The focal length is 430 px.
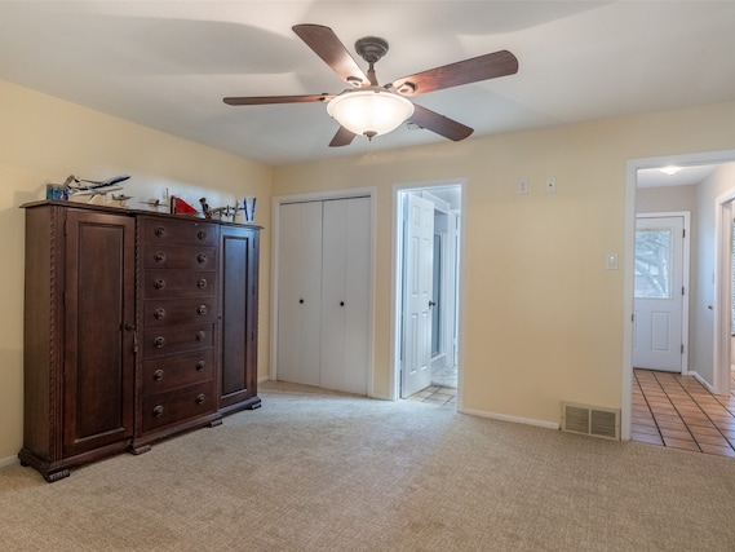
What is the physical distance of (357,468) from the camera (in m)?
2.65

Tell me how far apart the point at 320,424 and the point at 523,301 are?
74.4 inches

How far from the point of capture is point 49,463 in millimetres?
2481

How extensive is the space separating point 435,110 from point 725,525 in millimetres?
2834

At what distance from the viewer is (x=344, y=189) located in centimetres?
429

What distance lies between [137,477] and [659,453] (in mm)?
3356

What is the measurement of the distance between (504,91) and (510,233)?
118 centimetres

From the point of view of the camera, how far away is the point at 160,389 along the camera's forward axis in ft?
9.91

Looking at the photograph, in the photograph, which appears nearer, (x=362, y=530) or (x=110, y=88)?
(x=362, y=530)

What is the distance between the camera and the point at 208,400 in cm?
334

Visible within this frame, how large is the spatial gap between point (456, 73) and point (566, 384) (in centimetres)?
256

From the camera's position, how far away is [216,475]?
8.40 feet

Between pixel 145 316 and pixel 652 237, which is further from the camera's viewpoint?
pixel 652 237

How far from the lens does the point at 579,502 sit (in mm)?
2280

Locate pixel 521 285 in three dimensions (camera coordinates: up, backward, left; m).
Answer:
(-0.07, -3.45, -1.24)

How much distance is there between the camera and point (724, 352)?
4.34 meters

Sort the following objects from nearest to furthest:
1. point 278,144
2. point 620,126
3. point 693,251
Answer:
point 620,126, point 278,144, point 693,251

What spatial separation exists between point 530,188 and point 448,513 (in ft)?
8.02

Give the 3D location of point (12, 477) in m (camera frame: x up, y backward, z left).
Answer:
(-1.18, -2.53, 2.08)

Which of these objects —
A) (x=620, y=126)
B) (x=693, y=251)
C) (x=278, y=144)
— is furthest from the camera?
(x=693, y=251)

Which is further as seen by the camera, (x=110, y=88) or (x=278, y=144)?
(x=278, y=144)

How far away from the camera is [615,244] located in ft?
10.3

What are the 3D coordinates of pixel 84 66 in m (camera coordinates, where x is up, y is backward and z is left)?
(1.20, -2.48, 1.62)
